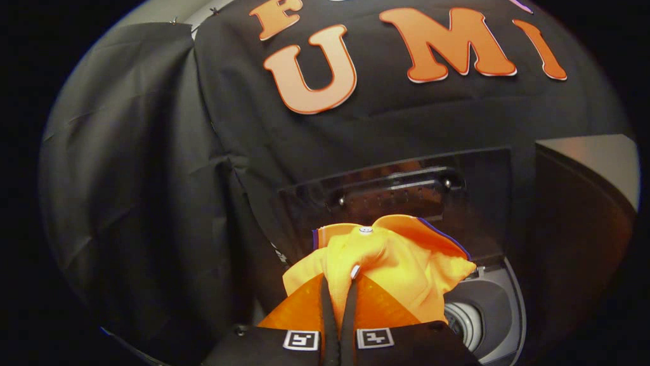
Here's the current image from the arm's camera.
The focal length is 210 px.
Q: Report the point-to-point distance between pixel 241,185 and pixel 439,92. In millimetres, please. Reply in plain English.
A: approx 824 mm
Q: depth from camera for pixel 241,185
In millimetres, please. Reply in plain English.
A: Roughly 831 mm from the viewpoint.
Q: What's the range from the camera to pixel 177,215? In millimetres, please. Reply in plain English.
A: About 656 mm from the camera.
Q: which of pixel 174,248 and pixel 238,252 does the camera see from farther away
Reply in plain English.
A: Pixel 238,252 is farther.
Q: What's the depth to pixel 420,141? In millimetres, please. Reply in plain English.
A: 566 mm or so.
Q: What's nearer the camera in this picture, pixel 226,91 or pixel 439,92? Reply in plain English.
A: Pixel 439,92 is closest.
Q: Estimate the distance that separates pixel 174,248 and pixel 238,252. In millimetres, please. Reply in plain English.
A: That's roughly 297 mm.
Q: what is distance between pixel 226,91 and pixel 420,141
In millimetres, please. Reply in plain English.
A: Estimated: 816 mm.
